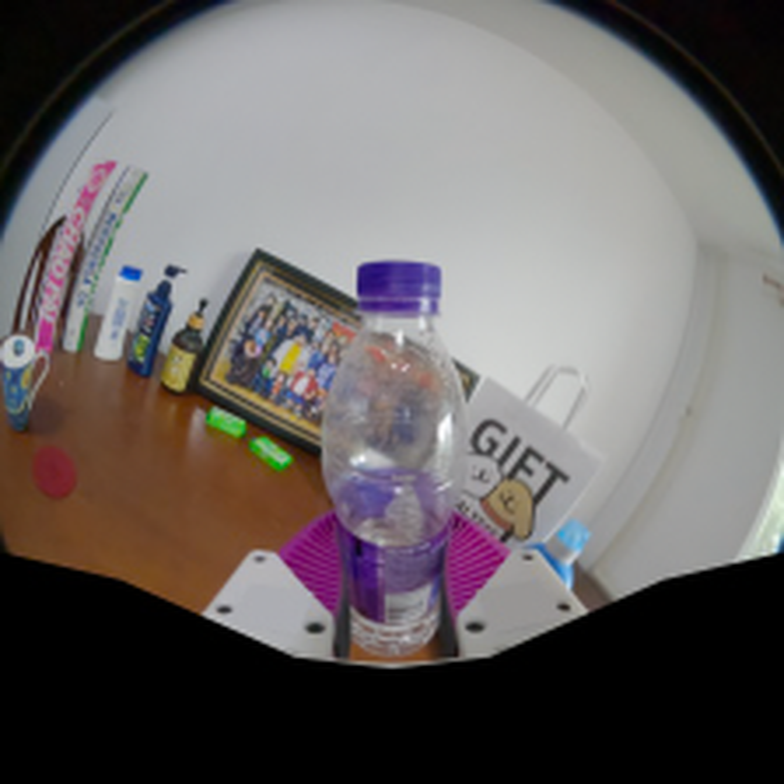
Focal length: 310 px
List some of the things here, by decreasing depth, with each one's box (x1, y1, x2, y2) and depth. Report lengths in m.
1. framed group photo: [196, 248, 360, 452]; 0.620 m
2. green small box: [248, 438, 294, 472]; 0.532 m
3. green small box: [206, 406, 245, 438]; 0.524 m
4. white gift bag: [458, 368, 602, 550]; 0.507 m
5. amber pump bottle: [161, 301, 206, 392]; 0.495 m
6. dark blue pump bottle: [126, 266, 186, 378]; 0.444 m
7. blue capped bottle: [528, 518, 592, 588]; 0.358 m

